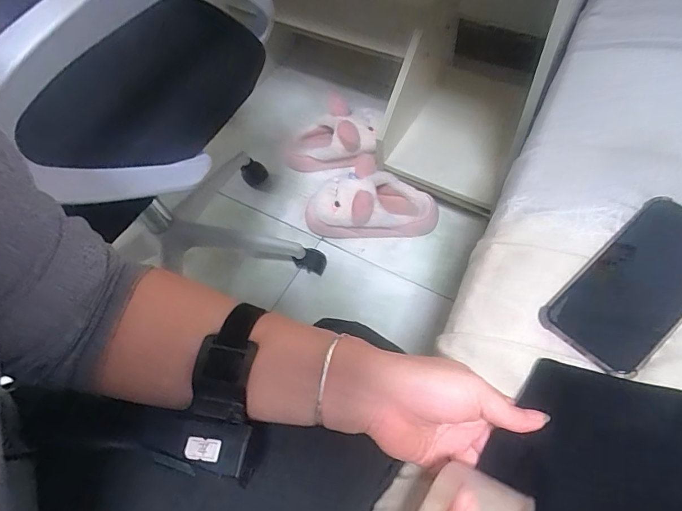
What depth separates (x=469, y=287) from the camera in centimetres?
40.3

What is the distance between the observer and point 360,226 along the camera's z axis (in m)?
0.89

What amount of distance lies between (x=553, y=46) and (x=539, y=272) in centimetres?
33.8

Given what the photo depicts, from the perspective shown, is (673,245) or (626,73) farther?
(626,73)

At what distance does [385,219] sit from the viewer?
87.8cm

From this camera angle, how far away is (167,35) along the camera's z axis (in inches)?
26.69

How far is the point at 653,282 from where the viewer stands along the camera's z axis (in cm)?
33.9

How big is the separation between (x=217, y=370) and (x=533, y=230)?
30.0 cm

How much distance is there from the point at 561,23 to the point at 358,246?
550 millimetres

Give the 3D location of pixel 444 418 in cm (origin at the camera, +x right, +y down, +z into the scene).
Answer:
(6.7, 10.6, 27.8)

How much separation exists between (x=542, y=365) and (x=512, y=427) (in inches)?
2.37

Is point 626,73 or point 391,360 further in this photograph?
point 626,73

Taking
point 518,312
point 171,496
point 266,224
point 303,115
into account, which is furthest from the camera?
point 303,115

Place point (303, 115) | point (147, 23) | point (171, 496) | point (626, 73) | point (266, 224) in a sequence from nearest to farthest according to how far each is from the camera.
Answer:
point (171, 496) < point (626, 73) < point (147, 23) < point (266, 224) < point (303, 115)

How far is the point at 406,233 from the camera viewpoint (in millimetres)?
902

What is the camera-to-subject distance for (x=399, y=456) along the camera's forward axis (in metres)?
0.30

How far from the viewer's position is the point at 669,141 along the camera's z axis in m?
0.39

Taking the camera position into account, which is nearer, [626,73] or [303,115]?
[626,73]

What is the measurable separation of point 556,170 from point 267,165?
2.470 feet

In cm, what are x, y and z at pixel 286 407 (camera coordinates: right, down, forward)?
(-3.6, 10.2, 29.0)

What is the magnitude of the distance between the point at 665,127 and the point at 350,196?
0.55 metres

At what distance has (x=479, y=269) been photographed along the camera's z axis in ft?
1.34

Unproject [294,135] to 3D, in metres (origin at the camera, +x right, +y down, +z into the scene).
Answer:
(-0.119, -0.312, 1.124)
